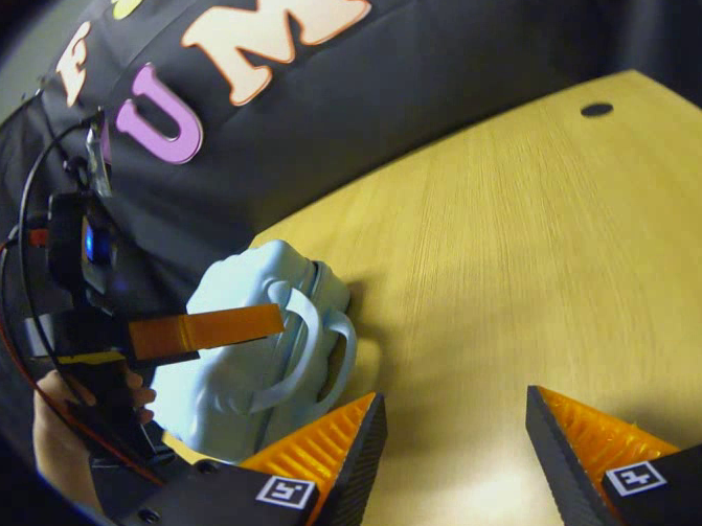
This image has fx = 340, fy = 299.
### Along the viewing direction, how far away is the spot at <459, 323>?
30.7 cm

### Along the viewing direction, how far away is the spot at <447, 507>?
19.0 cm

### Along the viewing direction, how far away is the spot at <393, 425>?
28.2 cm

### Along the viewing direction, how far away is the spot at <426, 147>?
64.7 cm

### Along the viewing direction, how far away is the spot at <508, 151>?
44.3 cm

### Along the viewing direction, how far away is the spot at <477, 228>?
37.9 cm

